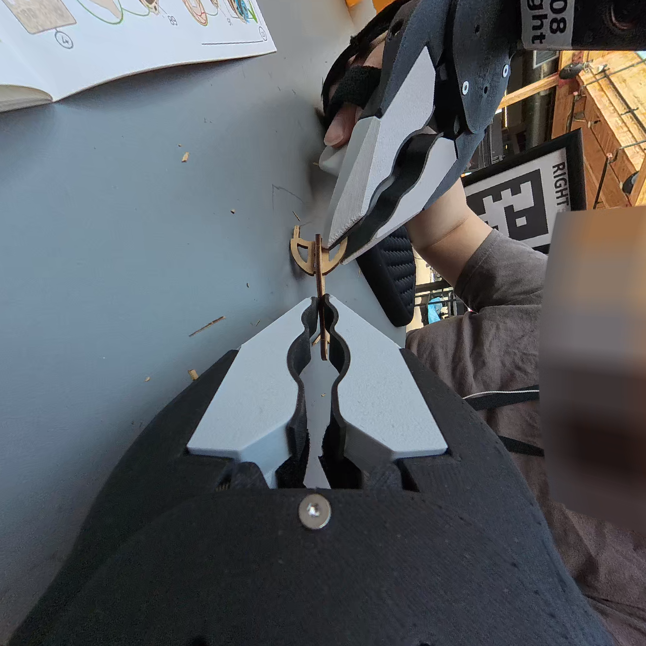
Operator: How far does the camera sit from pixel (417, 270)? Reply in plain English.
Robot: The z-distance from the camera to pixel (417, 270) is 2207mm.
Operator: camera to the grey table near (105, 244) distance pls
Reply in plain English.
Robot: From the lens, the grey table near (105, 244) is about 82mm away.
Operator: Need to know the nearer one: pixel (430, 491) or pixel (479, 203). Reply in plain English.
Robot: Weighing pixel (430, 491) against pixel (479, 203) for camera distance, the nearer is pixel (430, 491).
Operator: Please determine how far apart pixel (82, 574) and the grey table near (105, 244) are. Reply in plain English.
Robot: The direct distance between pixel (82, 574) and the grey table near (105, 244) works out to 80mm.
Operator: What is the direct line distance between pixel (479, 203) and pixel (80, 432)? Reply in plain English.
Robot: The estimated distance from pixel (80, 432) to pixel (479, 203) is 827mm.
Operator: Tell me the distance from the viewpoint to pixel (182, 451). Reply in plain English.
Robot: From the lens, pixel (182, 451) is about 65mm away.
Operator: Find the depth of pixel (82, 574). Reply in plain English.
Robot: Pixel (82, 574) appears at a camera distance of 46mm.
